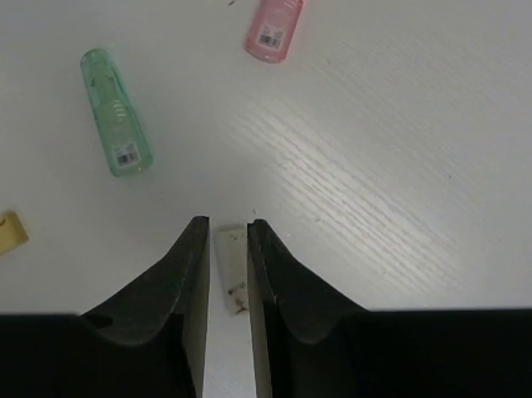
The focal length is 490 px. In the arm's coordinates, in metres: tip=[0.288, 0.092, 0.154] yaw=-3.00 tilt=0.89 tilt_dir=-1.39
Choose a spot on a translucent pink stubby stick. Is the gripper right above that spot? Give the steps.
Translucent pink stubby stick: at (270, 34)
Where the gripper would land: (244, 200)
Error right in the image ≈ 0.018 m
Error up in the image ≈ 0.105 m
Image right, in the arm's axes = (cos(yaw), sin(yaw)) = (cos(-3.00), sin(-3.00)) = (-0.990, -0.141)
Image up, in the arm's axes = (-sin(yaw), cos(yaw)) = (0.141, -0.990)
Move = error right × image right + error up × image up = 0.018 × (-0.990, -0.141) + 0.105 × (0.141, -0.990) = (-0.003, -0.106) m
New position = tip + move = (0.288, 0.092) + (-0.003, -0.106) = (0.285, -0.014) m
Length of the move = √((-0.003)² + (-0.106)²) = 0.106 m
Lined up (within 0.02 m)? 0.106 ≥ 0.02, so no
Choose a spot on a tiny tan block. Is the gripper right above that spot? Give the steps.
Tiny tan block: at (0, 233)
Where the gripper would land: (244, 200)
Error right in the image ≈ -0.157 m
Error up in the image ≈ -0.021 m
Image right, in the arm's axes = (cos(yaw), sin(yaw)) = (cos(-3.00), sin(-3.00)) = (-0.990, -0.141)
Image up, in the arm's axes = (-sin(yaw), cos(yaw)) = (0.141, -0.990)
Move = error right × image right + error up × image up = -0.157 × (-0.990, -0.141) + (-0.021) × (0.141, -0.990) = (0.152, 0.043) m
New position = tip + move = (0.288, 0.092) + (0.152, 0.043) = (0.440, 0.135) m
Length of the move = √(0.152² + 0.043²) = 0.158 m
Lined up (within 0.02 m)? 0.158 ≥ 0.02, so no
